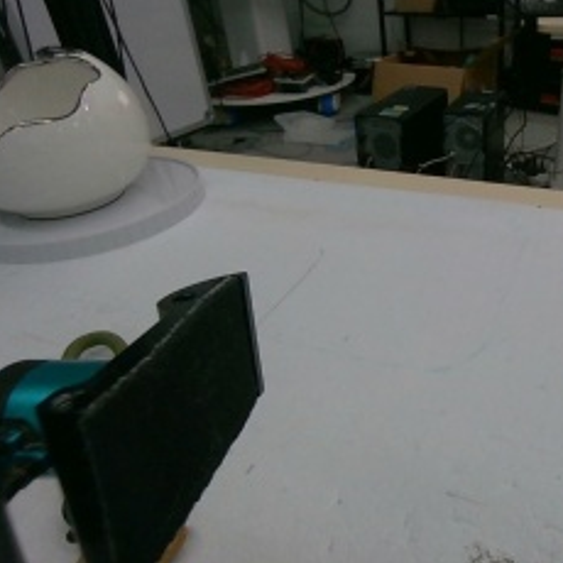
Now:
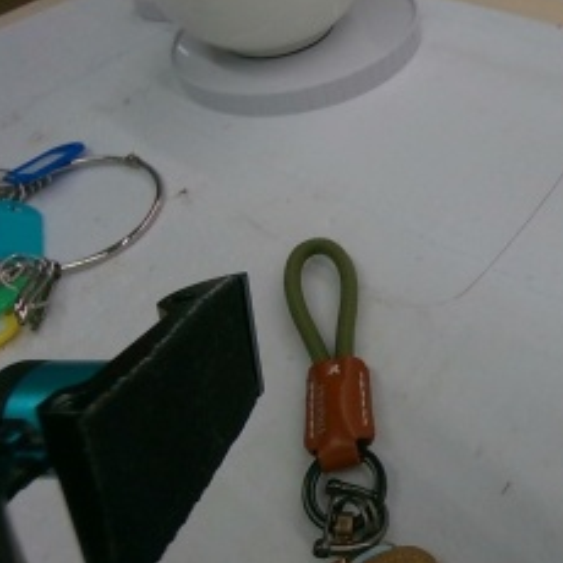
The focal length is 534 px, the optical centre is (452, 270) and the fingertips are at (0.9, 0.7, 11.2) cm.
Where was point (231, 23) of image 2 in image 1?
[23, 189]
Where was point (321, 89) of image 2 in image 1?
[110, 234]
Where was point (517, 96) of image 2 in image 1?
[280, 225]
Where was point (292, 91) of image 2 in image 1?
[81, 238]
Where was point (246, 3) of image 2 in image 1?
[35, 172]
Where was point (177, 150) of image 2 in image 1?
out of view
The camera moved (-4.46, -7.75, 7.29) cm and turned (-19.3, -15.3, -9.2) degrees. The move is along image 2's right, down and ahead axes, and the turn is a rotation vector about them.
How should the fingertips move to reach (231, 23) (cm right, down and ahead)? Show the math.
Match in image 1: (23, 189)
Lens distortion: small
Corrected for the turn = (23, 189) rotated by (19.3, 15.3, 9.2) degrees = (214, -40)
Shift in y = -40 - 23 = -63 px
Pixels from centre = -40 - 270 = -310 px
Depth = (focal length * move down - pixels from centre * move ahead) / shift = (534 * (-7.75) - (-310) * 7.29) / (-63) = (-4138.5 - (-2259.9)) / (-63) = -1878.6 / (-63) = 29.8 cm
Right of the camera ≈ -12.5 cm
Down from the camera ≈ -14.0 cm
Offset = (right, down, depth) - fingertips = (-12.5, -14.0, 29.8) - (0.9, 0.7, 11.2) = (-13.4, -14.7, 18.6) cm
Between the fingers? no
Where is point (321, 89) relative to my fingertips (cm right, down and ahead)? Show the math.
Match in image 1: (110, 234)
Lens distortion: small
Corrected for the turn = (110, 234) rotated by (19.3, 15.3, 9.2) degrees = (288, 15)
Shift in y = 15 - 89 = -74 px
Pixels from centre = 15 - 270 = -255 px
Depth = (focal length * move down - pixels from centre * move ahead) / shift = (534 * (-7.75) - (-255) * 7.29) / (-74) = (-4138.5 - (-1858.95)) / (-74) = -2279.55 / (-74) = 30.8 cm
Right of the camera = (x - centre x) * depth / focal length = (321 - 452) * 30.8 / 534 = -7.6 cm
Down from the camera = (y - centre y) * depth / focal length = (89 - 270) * 30.8 / 534 = -10.4 cm
Offset = (right, down, depth) - fingertips = (-7.6, -10.4, 30.8) - (0.9, 0.7, 11.2) = (-8.5, -11.1, 19.6) cm
Between the fingers? no
